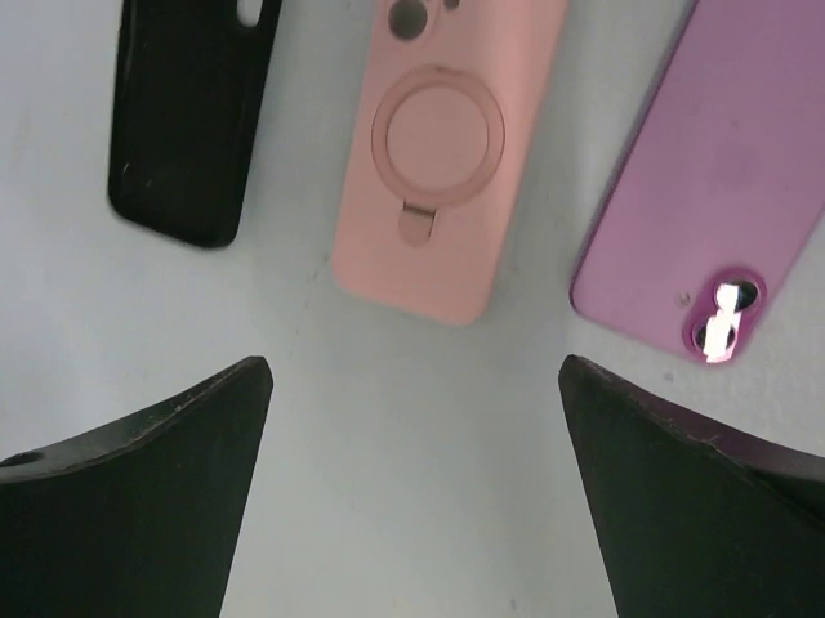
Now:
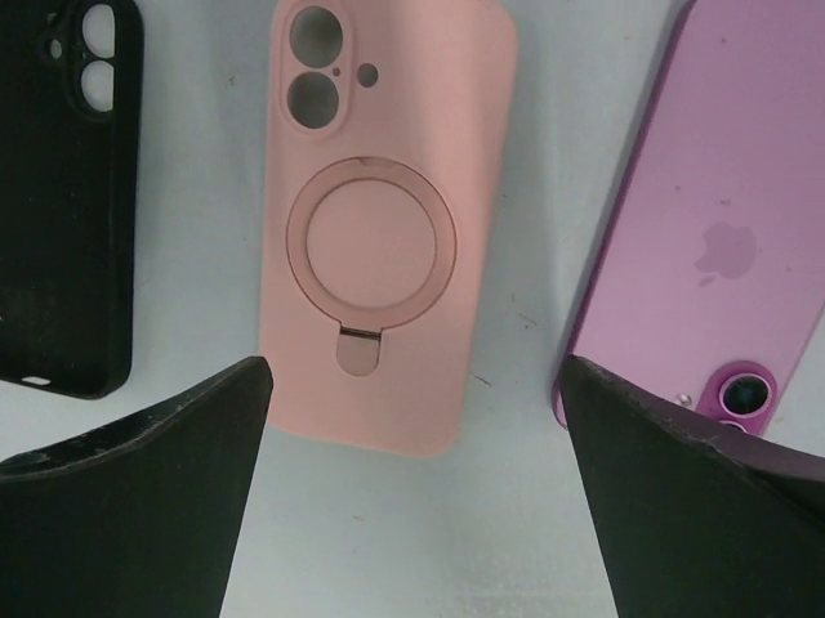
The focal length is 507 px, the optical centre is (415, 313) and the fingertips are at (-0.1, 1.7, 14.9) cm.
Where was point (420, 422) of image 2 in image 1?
[457, 292]
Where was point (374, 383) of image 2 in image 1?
[425, 255]
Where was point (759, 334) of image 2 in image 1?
[756, 243]
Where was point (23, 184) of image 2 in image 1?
[185, 79]
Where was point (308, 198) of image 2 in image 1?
[394, 96]
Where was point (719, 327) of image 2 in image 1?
[720, 234]
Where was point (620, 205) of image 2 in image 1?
[643, 124]
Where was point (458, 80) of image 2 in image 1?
[520, 9]
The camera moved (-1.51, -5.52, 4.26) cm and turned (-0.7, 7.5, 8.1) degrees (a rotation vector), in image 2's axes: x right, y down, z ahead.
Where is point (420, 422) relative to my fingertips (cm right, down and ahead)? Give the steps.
Same point in image 1: (457, 292)
Lens distortion: small
Corrected for the turn = (457, 292) rotated by (0.7, -7.5, -8.1) degrees = (387, 285)
Shift in y = 285 - 422 = -137 px
Pixels from centre = 285 - 313 = -28 px
Depth = (focal length · move down - pixels from centre · move ahead) / shift = (507 · (-5.52) - (-28) · 4.26) / (-137) = (-2798.64 - (-119.28)) / (-137) = -2679.36 / (-137) = 19.6 cm
Right of the camera = (x - centre x) · depth / focal length = (420 - 415) · 19.6 / 507 = 0.2 cm
Down from the camera = (y - centre y) · depth / focal length = (422 - 313) · 19.6 / 507 = 4.2 cm
From the fingertips = (right, down, depth) - fingertips = (0.2, 4.2, 19.6) - (-0.1, 1.7, 14.9) = (0.3, 2.5, 4.7) cm
If I closed now, would that point be between the fingertips? no
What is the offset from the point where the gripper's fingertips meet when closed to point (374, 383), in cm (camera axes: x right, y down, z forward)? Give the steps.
Same point in image 1: (425, 255)
Lens distortion: small
Corrected for the turn = (425, 255) rotated by (0.7, -7.5, -8.1) degrees = (350, 252)
Shift in y = 252 - 383 = -131 px
Pixels from centre = 252 - 313 = -61 px
Depth = (focal length · move down - pixels from centre · move ahead) / shift = (507 · (-5.52) - (-61) · 4.26) / (-131) = (-2798.64 - (-259.86)) / (-131) = -2538.78 / (-131) = 19.4 cm
Right of the camera = (x - centre x) · depth / focal length = (374 - 415) · 19.4 / 507 = -1.6 cm
Down from the camera = (y - centre y) · depth / focal length = (383 - 313) · 19.4 / 507 = 2.7 cm
From the fingertips = (right, down, depth) - fingertips = (-1.6, 2.7, 19.4) - (-0.1, 1.7, 14.9) = (-1.5, 1.0, 4.5) cm
If I closed now, would that point be between the fingertips? no
